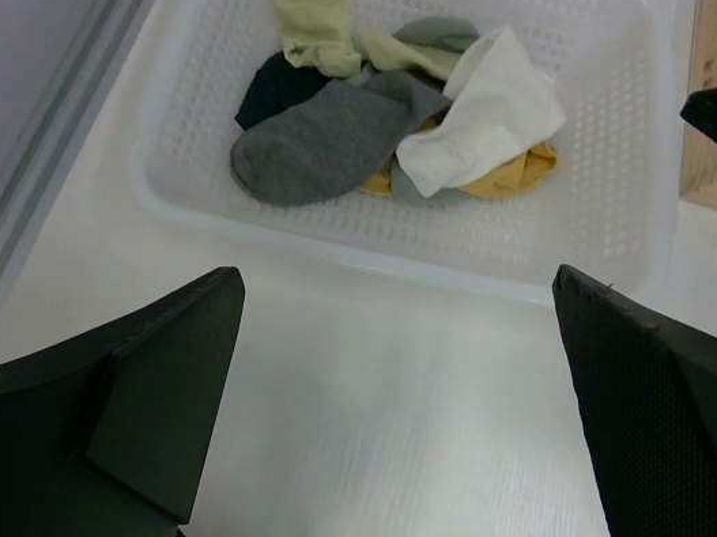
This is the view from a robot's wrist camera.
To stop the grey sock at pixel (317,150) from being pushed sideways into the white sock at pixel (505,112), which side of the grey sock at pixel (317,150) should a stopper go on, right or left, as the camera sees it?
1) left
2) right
2) right
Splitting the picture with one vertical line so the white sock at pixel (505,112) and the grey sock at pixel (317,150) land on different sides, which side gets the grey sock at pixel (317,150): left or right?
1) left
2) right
1) left
